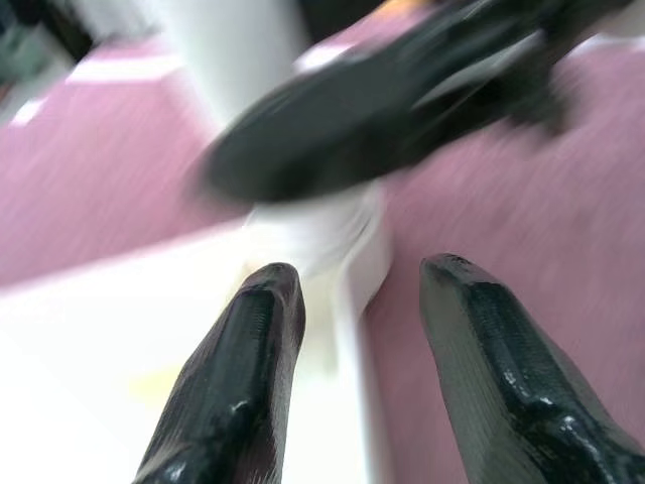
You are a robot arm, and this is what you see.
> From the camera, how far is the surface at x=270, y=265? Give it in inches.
4.1
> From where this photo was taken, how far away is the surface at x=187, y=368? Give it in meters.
0.066
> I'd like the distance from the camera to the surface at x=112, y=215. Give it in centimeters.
27.8
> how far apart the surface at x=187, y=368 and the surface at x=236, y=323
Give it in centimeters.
1.0
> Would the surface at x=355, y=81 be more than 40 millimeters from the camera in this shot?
Yes
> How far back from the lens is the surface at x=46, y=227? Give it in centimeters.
29.8
